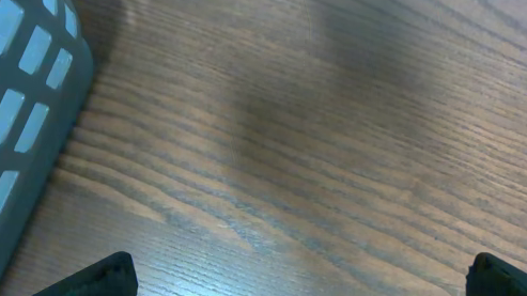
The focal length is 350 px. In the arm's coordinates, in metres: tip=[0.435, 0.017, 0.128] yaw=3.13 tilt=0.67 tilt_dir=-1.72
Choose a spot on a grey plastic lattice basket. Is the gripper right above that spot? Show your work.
Grey plastic lattice basket: at (24, 57)
Spot straight below the gripper: (276, 241)
Gap right in the image: about -0.120 m
Gap up in the image: about 0.085 m
Image right, in the arm's axes = (cos(yaw), sin(yaw)) = (cos(3.13), sin(3.13)) = (-1.000, 0.012)
Image up, in the arm's axes = (-sin(yaw), cos(yaw)) = (-0.012, -1.000)
Move = gap right * image right + gap up * image up = -0.120 * (-1.000, 0.012) + 0.085 * (-0.012, -1.000) = (0.119, -0.086) m
Target = tip + move = (0.435, 0.017) + (0.119, -0.086) = (0.554, -0.069) m
Distance to move = sqrt(0.119^2 + (-0.086)^2) = 0.147 m
Lined up (within 0.02 m)? 0.147 >= 0.02, so no
